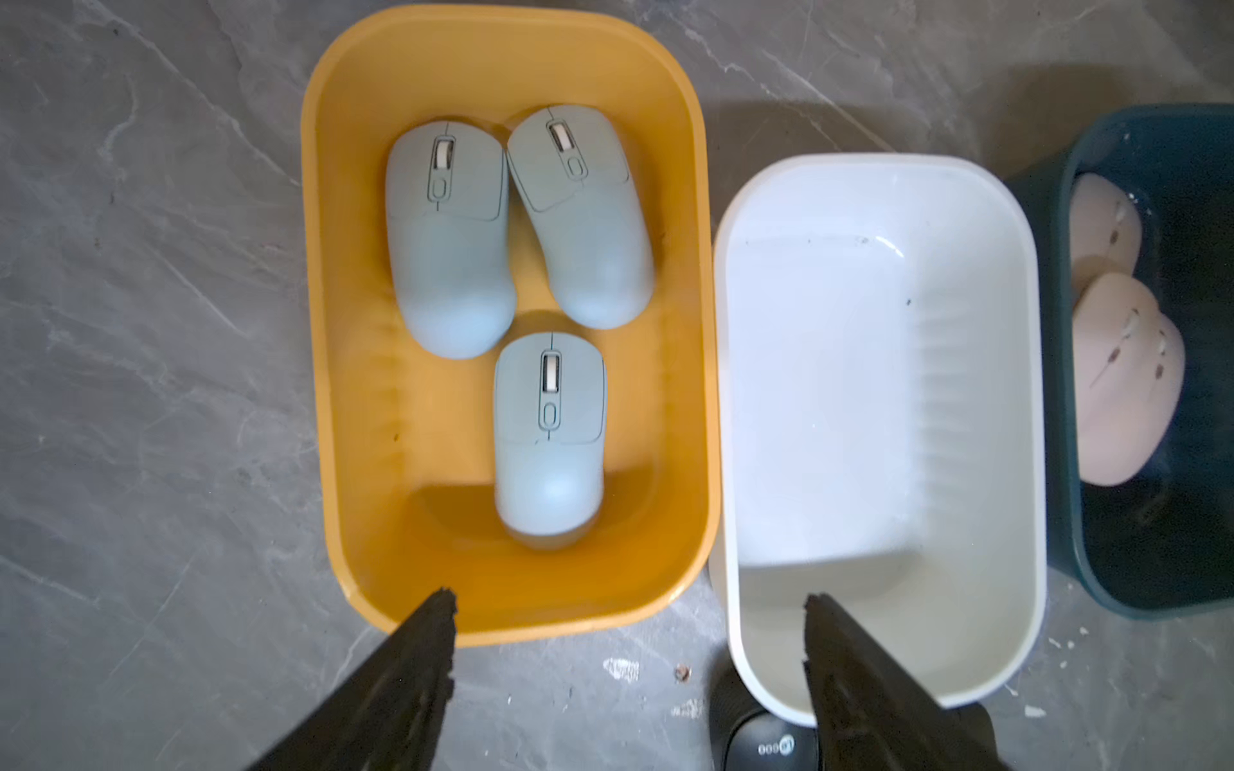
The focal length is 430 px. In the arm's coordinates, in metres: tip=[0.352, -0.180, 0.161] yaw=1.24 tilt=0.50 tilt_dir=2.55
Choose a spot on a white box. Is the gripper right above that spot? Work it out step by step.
White box: pixel (867, 374)
Where the gripper would land: (587, 483)
Error right in the picture ≈ 0.175 m
Error up in the picture ≈ 0.052 m
Picture right, in the arm's axes = (cos(yaw), sin(yaw)) = (cos(1.24), sin(1.24)) = (0.325, 0.946)
Picture up, in the arm's axes = (-sin(yaw), cos(yaw)) = (-0.946, 0.325)
Move = error right × picture right + error up × picture up = 0.175 × (0.325, 0.946) + 0.052 × (-0.946, 0.325) = (0.008, 0.182) m
New position = tip + move = (0.352, -0.180) + (0.008, 0.182) = (0.360, 0.002) m
Distance to move = √(0.008² + 0.182²) = 0.182 m
Lined up (within 0.02 m)? 0.182 ≥ 0.02, so no
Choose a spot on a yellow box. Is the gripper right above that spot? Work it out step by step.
Yellow box: pixel (314, 200)
Where the gripper would land: (587, 483)
Error right in the picture ≈ -0.109 m
Error up in the picture ≈ 0.115 m
Picture right, in the arm's axes = (cos(yaw), sin(yaw)) = (cos(1.24), sin(1.24)) = (0.325, 0.946)
Picture up, in the arm's axes = (-sin(yaw), cos(yaw)) = (-0.946, 0.325)
Move = error right × picture right + error up × picture up = -0.109 × (0.325, 0.946) + 0.115 × (-0.946, 0.325) = (-0.144, -0.066) m
New position = tip + move = (0.352, -0.180) + (-0.144, -0.066) = (0.208, -0.246) m
Distance to move = √((-0.144)² + (-0.066)²) = 0.158 m
Lined up (within 0.02 m)? 0.158 ≥ 0.02, so no
